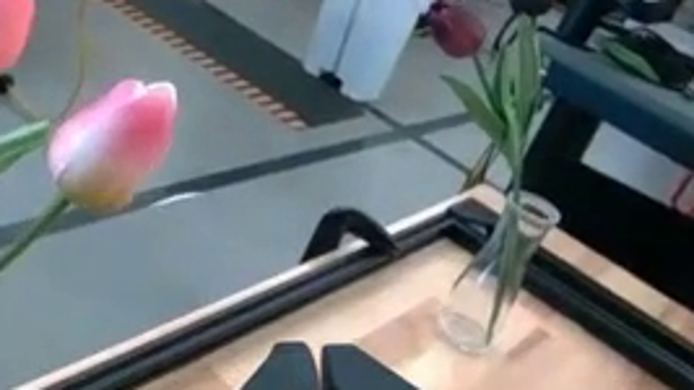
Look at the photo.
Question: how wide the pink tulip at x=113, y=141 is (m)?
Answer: approximately 0.028 m

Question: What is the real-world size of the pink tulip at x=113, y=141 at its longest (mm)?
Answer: approximately 46 mm

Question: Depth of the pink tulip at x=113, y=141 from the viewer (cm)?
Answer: approximately 25.1 cm

